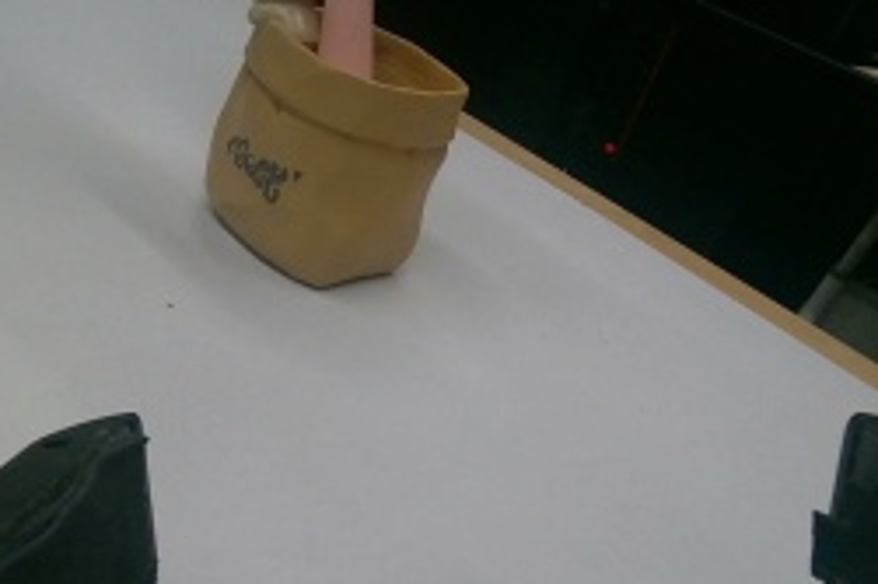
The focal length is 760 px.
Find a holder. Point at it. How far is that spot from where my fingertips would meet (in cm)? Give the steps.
Where the fingertips would meet: at (485, 439), depth ≈ 11.2 cm
Holder: at (334, 152), depth ≈ 24.8 cm
Forward = object depth − fingertip depth = 24.8 − 11.2 = 13.6 cm
Right of the fingertips ≈ -3.9 cm
Down from the fingertips ≈ -8.6 cm
Distance = √(forward² + right² + down²) = √(13.6² + (-3.9)² + (-8.6)²) = 16.6 cm
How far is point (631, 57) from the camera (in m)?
1.74
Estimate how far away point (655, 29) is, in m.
1.74
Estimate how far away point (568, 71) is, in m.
1.60
